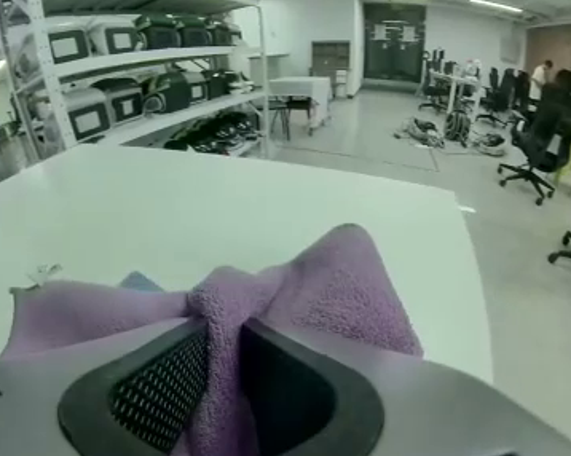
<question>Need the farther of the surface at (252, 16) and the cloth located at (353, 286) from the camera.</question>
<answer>the surface at (252, 16)</answer>
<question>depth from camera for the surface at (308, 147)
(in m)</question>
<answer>around 2.602 metres</answer>
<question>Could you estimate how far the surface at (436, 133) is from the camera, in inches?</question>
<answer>around 109.0 inches</answer>
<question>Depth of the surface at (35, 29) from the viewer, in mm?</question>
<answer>around 383 millimetres</answer>
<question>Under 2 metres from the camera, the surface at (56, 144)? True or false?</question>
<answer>true</answer>
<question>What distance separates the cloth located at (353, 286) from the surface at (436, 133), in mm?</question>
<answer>around 3450 millimetres</answer>
